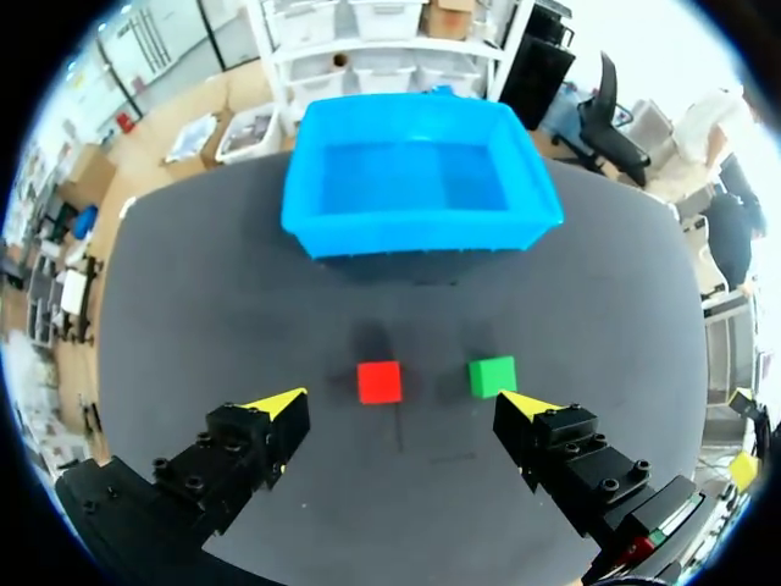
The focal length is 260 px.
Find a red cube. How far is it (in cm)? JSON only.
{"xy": [378, 380], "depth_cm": 18.4}
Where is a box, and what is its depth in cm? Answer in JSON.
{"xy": [420, 178], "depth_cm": 26.2}
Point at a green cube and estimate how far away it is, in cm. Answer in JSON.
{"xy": [491, 375], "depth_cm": 19.0}
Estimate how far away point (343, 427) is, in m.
0.198
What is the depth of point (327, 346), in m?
0.215
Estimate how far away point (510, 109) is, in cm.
21.6
